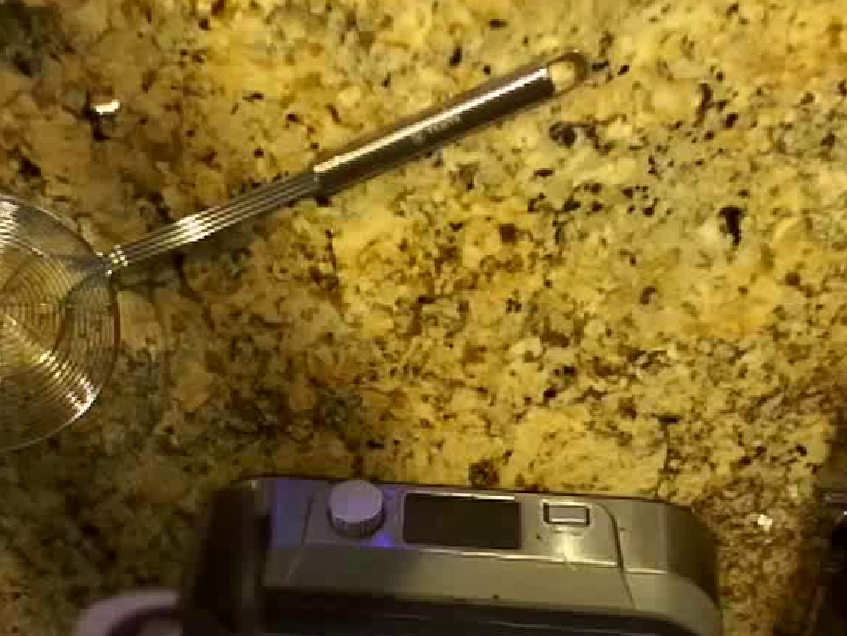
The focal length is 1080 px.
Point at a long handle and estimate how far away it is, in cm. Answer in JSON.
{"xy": [534, 84], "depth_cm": 49.8}
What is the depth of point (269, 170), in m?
0.55
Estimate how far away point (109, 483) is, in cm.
66.0
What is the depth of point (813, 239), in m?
0.54
